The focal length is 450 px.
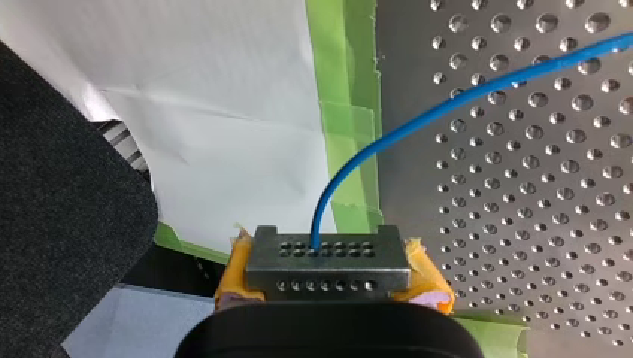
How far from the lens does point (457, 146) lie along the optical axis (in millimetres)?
273

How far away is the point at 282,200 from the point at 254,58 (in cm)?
13.1

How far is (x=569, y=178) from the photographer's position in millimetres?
253

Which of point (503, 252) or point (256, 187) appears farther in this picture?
point (256, 187)

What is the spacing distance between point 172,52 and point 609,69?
29.6 cm

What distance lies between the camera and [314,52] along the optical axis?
10.86 inches

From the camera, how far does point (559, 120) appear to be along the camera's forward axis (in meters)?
0.237

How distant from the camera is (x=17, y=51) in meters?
0.447

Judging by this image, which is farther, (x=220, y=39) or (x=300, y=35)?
(x=220, y=39)

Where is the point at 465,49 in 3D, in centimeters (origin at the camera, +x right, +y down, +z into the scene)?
(7.5, -7.3, 23.2)

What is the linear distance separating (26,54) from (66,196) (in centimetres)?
14.6

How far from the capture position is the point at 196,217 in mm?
500

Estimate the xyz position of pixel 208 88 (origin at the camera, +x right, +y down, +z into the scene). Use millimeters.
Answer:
(-88, -82, 360)

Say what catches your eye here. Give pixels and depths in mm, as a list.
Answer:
- table [523, 185]: 272 mm

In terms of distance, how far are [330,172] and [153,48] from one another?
0.588ft

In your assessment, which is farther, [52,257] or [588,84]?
[52,257]

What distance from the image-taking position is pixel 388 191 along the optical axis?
0.325 meters

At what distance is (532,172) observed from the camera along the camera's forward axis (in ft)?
0.857
